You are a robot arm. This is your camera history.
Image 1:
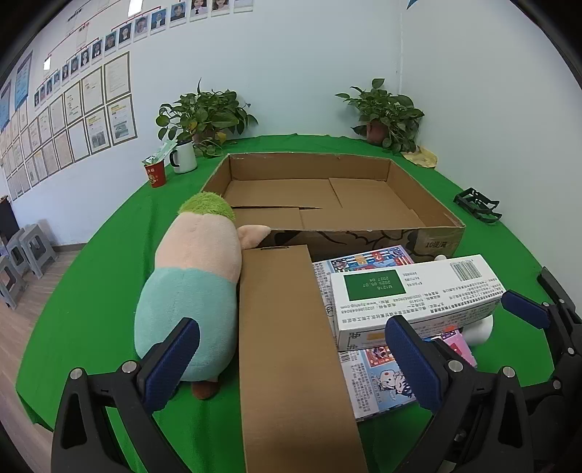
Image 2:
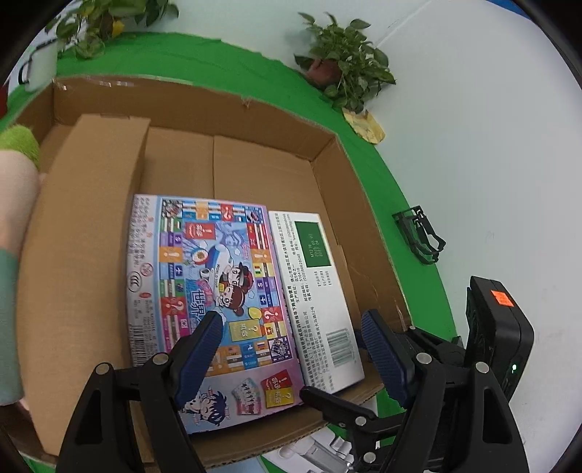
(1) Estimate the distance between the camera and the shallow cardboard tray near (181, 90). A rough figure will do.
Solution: Roughly 20 centimeters.
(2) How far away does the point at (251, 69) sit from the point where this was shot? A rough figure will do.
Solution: Approximately 51 centimeters.
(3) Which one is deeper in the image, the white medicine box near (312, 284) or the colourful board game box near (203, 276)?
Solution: The white medicine box is the more distant one.
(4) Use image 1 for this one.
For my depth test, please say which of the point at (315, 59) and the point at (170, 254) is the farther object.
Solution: The farther one is the point at (315, 59).
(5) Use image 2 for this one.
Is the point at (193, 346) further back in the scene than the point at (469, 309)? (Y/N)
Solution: N
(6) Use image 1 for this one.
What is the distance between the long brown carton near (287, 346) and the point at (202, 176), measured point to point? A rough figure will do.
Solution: approx 66 centimeters
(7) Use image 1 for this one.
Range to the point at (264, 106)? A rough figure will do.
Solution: About 103 centimeters.
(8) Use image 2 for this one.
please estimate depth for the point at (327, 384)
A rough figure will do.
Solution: About 16 centimeters.
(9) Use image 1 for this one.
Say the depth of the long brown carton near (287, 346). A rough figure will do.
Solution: The camera is 18 centimeters from the long brown carton near (287, 346).
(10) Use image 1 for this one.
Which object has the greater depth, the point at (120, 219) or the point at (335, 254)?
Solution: The point at (120, 219) sits farther back.
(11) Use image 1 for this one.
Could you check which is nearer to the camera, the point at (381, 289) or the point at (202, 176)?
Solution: The point at (381, 289), by the look of it.
